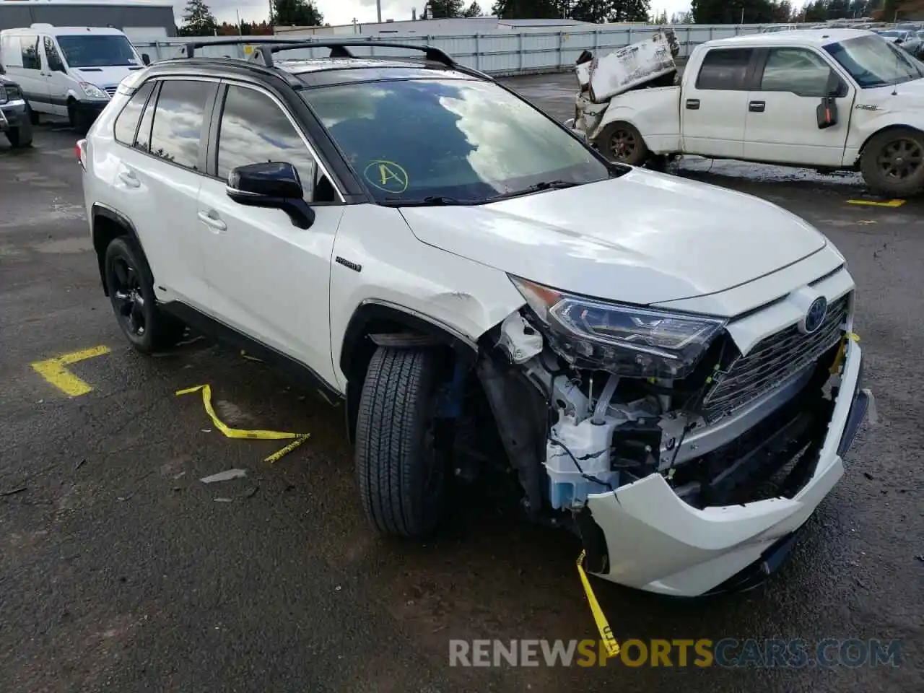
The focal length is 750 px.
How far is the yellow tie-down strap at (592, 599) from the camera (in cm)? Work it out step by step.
Edges: (578, 557), (615, 656)
Real size ≈ 36.8 cm
Size in the image = sqrt((615 - 578)^2 + (656 - 557)^2) = 106 px
Depth = focal length * real size / size in the image = 750 * 36.8 / 106 = 260.4 cm
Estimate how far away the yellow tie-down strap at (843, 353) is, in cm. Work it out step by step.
Edges: (855, 332), (830, 374)
Real size ≈ 19.0 cm
Size in the image = sqrt((855 - 830)^2 + (374 - 332)^2) = 49 px
Depth = focal length * real size / size in the image = 750 * 19.0 / 49 = 290.8 cm
